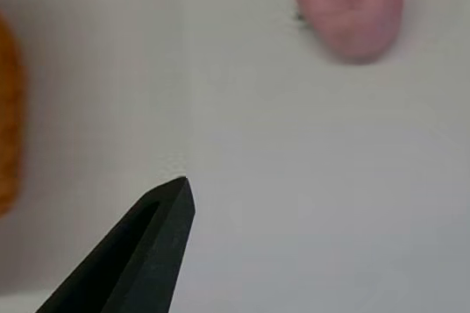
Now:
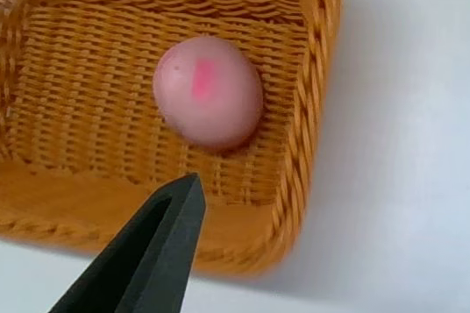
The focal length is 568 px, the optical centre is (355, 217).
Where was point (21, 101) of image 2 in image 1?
out of view
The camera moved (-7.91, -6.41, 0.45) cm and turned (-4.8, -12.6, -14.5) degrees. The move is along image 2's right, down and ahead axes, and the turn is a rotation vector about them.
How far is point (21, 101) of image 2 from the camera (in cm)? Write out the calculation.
Match in image 1: out of view, so can't triangulate
Depth ≈ 40.8 cm
